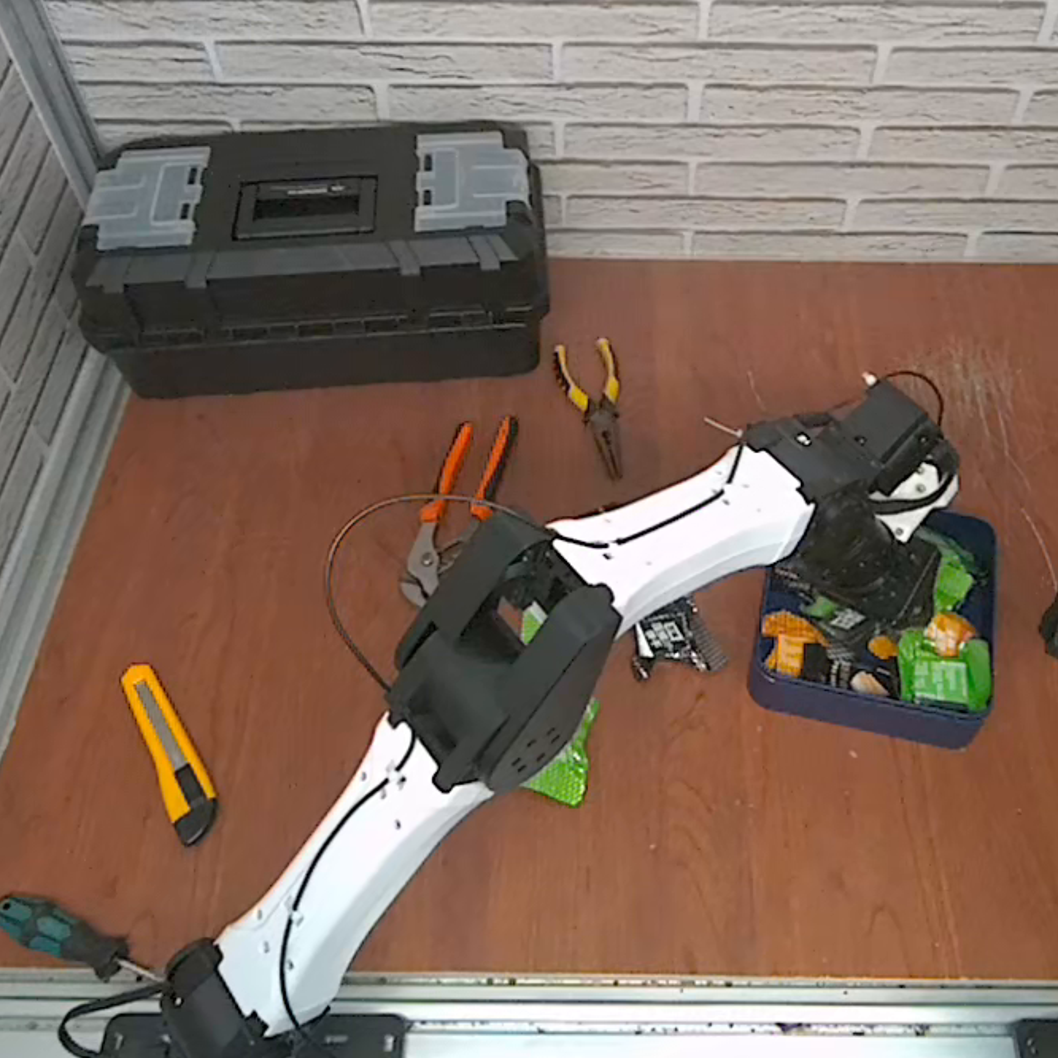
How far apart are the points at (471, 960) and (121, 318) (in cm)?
59.9
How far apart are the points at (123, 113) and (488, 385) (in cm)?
44.2
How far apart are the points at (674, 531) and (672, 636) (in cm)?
31.4
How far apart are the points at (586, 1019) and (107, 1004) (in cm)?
31.3
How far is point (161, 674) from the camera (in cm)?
93.5
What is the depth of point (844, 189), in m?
1.20
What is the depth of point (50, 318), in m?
1.11
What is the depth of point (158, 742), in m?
0.89
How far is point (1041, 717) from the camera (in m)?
0.92
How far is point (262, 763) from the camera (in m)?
0.90
